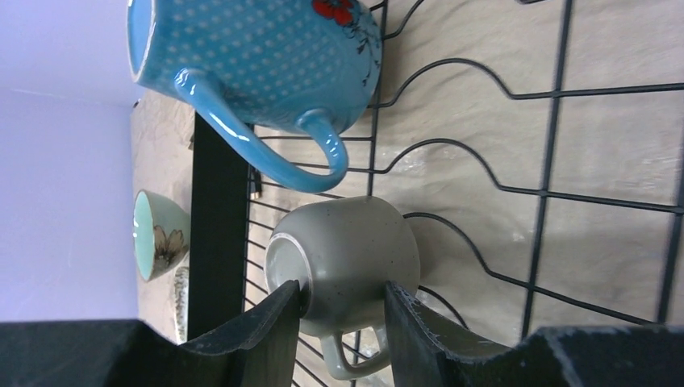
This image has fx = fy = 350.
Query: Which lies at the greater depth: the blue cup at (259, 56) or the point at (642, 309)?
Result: The blue cup at (259, 56)
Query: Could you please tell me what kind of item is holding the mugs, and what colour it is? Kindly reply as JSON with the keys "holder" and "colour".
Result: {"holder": "wire rack", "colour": "black"}
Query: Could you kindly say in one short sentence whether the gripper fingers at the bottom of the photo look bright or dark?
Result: The gripper fingers look dark.
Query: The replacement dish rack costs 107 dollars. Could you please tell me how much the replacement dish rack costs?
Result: 107 dollars
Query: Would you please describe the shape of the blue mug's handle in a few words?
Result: A curved loop
